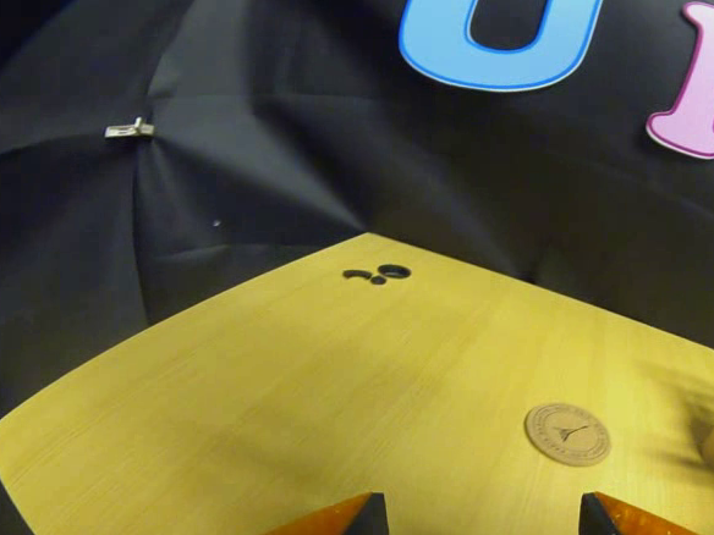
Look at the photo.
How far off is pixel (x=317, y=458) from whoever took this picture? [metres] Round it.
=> 0.26 m
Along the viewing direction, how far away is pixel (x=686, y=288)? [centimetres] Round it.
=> 45 cm
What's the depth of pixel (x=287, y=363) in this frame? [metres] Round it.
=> 0.37 m
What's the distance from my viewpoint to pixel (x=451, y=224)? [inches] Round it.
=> 26 in
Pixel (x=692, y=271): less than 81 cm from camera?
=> yes
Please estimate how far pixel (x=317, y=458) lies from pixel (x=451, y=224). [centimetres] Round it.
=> 50 cm
